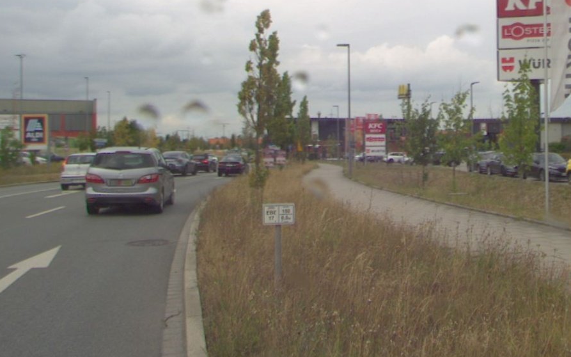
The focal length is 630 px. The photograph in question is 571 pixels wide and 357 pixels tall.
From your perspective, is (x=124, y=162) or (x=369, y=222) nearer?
(x=369, y=222)

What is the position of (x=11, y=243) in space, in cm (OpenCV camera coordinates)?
(-428, 96, 1065)

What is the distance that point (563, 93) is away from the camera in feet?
58.3

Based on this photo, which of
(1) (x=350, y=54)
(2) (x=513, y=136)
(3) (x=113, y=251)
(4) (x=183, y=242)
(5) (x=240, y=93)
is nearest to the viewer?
(3) (x=113, y=251)

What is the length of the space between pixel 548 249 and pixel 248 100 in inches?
497

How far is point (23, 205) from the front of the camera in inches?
717

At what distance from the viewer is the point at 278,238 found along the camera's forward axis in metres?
7.74

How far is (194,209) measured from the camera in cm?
1669

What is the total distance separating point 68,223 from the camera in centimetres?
1353

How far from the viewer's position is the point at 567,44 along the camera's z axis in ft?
57.1

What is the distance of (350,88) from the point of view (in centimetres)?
3485

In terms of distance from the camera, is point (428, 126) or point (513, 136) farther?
point (428, 126)

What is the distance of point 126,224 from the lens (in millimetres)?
13385

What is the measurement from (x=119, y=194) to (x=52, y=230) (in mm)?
2675

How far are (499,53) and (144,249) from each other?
216ft

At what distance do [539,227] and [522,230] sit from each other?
0.43 meters

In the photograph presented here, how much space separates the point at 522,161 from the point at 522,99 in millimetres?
2095

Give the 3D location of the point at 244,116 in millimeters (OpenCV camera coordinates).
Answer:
(-1236, -1867, 19776)

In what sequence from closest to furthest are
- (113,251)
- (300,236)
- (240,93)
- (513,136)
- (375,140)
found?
(300,236), (113,251), (240,93), (513,136), (375,140)

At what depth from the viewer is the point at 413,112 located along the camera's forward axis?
3552 cm

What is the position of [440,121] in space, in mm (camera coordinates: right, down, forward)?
(9013, -3195, 35513)

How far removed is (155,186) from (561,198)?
1659cm

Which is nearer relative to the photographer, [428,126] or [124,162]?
[124,162]
